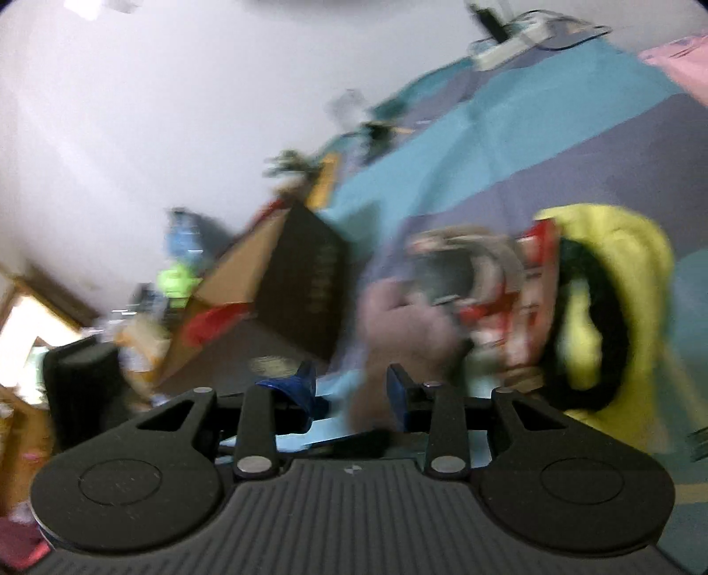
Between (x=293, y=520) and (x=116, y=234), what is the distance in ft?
4.995

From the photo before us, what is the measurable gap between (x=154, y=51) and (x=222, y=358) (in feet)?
2.617

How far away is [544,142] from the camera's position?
11.00 inches

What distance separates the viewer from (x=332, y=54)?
56.3 cm

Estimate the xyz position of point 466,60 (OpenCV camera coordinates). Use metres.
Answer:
(0.225, -0.457, 0.518)

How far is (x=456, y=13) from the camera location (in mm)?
443

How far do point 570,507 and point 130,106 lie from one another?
108.4 centimetres

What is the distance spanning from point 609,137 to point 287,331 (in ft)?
1.145

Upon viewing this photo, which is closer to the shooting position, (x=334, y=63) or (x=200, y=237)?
(x=334, y=63)

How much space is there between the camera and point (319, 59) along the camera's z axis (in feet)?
1.888

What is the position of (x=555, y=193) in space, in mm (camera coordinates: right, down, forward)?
(174, -82, 239)

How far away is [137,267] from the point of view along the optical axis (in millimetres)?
1306

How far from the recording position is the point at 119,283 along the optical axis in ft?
4.783

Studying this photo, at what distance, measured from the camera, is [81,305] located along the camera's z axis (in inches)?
67.58

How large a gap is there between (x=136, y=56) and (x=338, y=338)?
88.2 centimetres

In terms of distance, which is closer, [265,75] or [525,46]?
[525,46]

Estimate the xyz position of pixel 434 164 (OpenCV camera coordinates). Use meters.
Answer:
(0.111, -0.173, 0.428)

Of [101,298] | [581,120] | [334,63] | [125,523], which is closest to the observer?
[125,523]

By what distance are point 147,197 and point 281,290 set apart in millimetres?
982

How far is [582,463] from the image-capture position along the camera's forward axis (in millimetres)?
47

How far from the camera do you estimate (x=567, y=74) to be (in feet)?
0.952

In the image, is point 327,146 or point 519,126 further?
point 327,146

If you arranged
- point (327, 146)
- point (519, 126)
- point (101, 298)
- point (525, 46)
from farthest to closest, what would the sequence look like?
point (101, 298)
point (327, 146)
point (525, 46)
point (519, 126)
